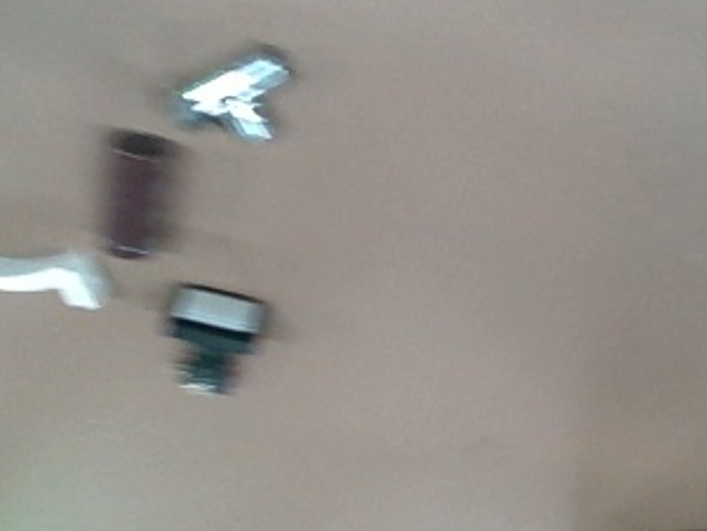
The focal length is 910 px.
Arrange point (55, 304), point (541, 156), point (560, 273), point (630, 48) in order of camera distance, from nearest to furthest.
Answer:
point (630, 48), point (541, 156), point (560, 273), point (55, 304)

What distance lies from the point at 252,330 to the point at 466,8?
20.3 centimetres

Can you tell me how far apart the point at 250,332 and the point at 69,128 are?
14.0cm

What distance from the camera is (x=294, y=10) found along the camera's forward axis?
1.472ft

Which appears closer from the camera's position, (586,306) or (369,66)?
(369,66)

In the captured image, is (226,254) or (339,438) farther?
(339,438)

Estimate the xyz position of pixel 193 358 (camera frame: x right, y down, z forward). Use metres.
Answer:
(-0.090, 0.054, 0.531)

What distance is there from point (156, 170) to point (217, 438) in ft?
0.613

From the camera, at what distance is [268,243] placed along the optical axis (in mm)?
508

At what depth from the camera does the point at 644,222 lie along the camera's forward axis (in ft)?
1.590

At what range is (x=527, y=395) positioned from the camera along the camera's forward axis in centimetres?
54.3

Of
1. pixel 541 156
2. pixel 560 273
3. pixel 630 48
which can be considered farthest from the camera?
pixel 560 273

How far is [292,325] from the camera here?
0.531 m

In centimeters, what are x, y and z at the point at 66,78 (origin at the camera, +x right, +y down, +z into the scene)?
(-14.2, -9.3, 47.4)

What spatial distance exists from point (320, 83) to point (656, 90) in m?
0.169

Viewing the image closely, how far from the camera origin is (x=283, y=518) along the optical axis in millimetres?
601

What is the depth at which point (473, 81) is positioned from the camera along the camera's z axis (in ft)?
1.499

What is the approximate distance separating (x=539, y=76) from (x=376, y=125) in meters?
0.086

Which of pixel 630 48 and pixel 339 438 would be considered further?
pixel 339 438

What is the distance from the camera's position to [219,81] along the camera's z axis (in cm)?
45.6

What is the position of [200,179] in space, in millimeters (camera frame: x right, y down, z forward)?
(-79, -45, 493)

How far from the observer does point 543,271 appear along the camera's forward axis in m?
0.504

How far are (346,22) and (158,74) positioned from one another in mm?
98
